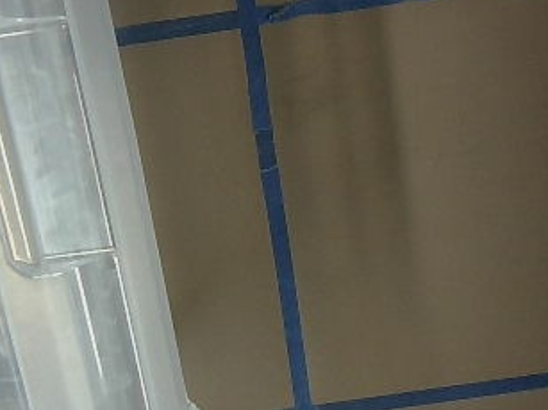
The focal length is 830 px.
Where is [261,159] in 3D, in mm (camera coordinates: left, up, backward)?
(7, 25, -463)

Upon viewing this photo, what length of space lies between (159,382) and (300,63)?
0.682 feet

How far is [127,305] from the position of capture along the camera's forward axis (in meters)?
0.310

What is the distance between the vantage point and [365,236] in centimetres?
47.7

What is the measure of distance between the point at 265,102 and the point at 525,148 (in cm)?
14.8

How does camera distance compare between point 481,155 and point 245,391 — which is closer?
point 481,155

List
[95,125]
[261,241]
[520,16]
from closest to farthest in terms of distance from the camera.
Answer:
[95,125] → [520,16] → [261,241]

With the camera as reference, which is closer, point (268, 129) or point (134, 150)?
point (134, 150)

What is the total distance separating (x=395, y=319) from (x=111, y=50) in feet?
0.906

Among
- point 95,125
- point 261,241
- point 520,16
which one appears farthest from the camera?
point 261,241

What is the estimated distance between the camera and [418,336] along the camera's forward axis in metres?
0.494

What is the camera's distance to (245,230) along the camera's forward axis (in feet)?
1.555

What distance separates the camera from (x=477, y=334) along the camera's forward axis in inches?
19.49

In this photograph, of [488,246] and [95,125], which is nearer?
[95,125]

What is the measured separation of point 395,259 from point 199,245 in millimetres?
114

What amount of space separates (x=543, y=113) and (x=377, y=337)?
0.160m

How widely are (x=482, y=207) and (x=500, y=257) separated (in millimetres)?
33

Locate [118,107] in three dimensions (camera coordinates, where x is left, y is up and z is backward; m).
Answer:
(0.052, 0.033, -0.280)

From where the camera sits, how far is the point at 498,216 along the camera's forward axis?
47.5 centimetres

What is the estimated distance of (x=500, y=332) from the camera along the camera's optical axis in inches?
19.48

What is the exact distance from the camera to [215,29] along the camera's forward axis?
0.444m

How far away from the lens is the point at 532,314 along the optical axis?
0.492m

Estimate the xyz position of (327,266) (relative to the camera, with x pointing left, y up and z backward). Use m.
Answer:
(-0.031, -0.036, -0.481)
